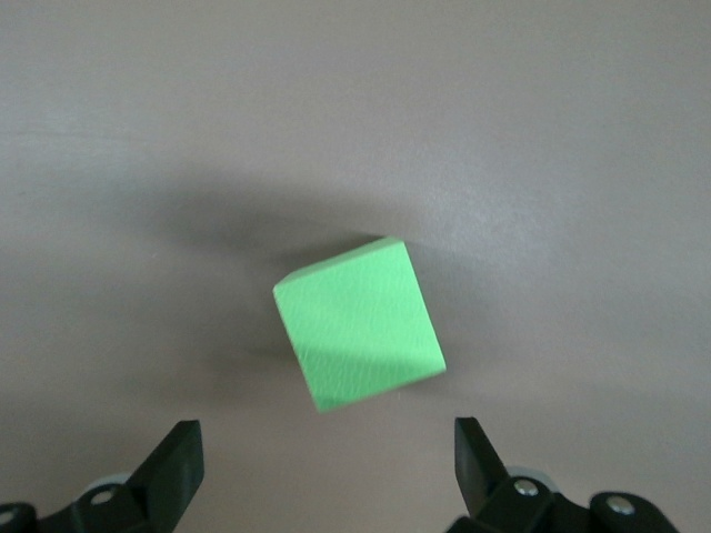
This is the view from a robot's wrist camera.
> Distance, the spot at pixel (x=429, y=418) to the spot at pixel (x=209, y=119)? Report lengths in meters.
0.210 m
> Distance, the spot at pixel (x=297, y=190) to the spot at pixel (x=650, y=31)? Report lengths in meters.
0.203 m
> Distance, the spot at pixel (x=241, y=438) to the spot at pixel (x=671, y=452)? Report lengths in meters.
0.251 m
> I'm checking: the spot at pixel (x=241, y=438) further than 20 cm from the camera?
yes
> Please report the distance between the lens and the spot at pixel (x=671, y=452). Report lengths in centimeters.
24.6 cm
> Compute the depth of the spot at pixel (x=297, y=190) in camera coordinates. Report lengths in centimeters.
23.8 cm
